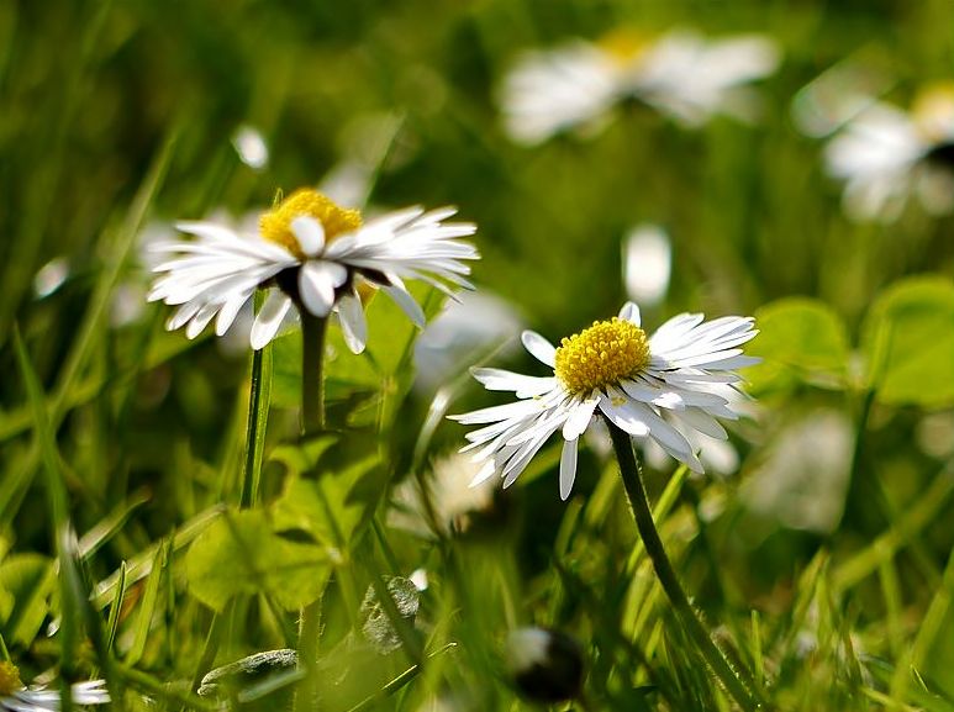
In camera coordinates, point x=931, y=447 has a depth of 20.5cm.
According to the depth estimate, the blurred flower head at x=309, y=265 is 14.5cm from the camera.
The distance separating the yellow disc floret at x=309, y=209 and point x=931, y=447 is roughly 8.2cm.
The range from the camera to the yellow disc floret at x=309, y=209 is 15.1cm.
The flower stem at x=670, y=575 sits 13.6cm from the camera.
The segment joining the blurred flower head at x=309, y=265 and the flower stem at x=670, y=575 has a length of 3.4cm.
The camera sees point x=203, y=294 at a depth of 14.4cm.
